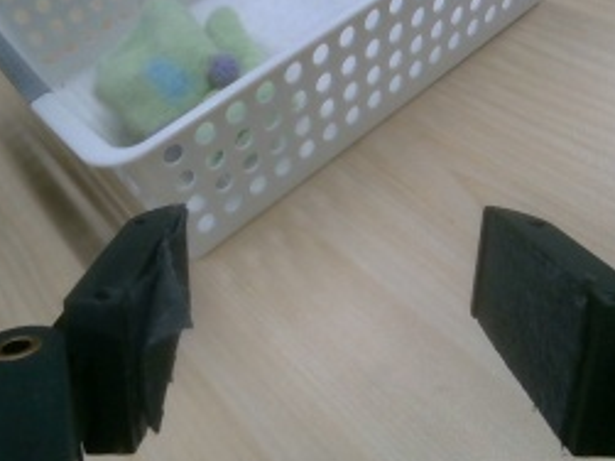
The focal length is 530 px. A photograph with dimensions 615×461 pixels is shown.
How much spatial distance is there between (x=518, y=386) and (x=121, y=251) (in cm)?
16.8

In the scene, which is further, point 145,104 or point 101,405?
point 145,104

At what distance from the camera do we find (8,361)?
6.2 cm

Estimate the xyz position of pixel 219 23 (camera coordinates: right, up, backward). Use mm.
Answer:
(-49, 115, -288)

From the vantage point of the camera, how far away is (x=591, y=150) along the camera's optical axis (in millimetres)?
255

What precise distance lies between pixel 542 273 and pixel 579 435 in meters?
0.02

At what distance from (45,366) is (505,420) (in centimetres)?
17.4

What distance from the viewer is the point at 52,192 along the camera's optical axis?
0.970ft

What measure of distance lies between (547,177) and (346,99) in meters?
0.10

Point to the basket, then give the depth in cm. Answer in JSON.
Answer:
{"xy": [133, 153], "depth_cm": 18.3}

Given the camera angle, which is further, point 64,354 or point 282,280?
point 282,280

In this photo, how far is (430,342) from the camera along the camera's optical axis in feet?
0.70

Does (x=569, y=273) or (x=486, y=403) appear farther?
(x=486, y=403)

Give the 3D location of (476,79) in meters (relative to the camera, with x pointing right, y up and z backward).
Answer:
(0.093, 0.083, -0.293)

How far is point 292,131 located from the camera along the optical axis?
237mm

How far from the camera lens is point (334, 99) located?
24.2 cm

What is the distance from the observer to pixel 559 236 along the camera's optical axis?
8.7 centimetres

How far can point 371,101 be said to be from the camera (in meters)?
0.27

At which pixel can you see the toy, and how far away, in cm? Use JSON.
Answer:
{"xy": [165, 64], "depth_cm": 26.0}
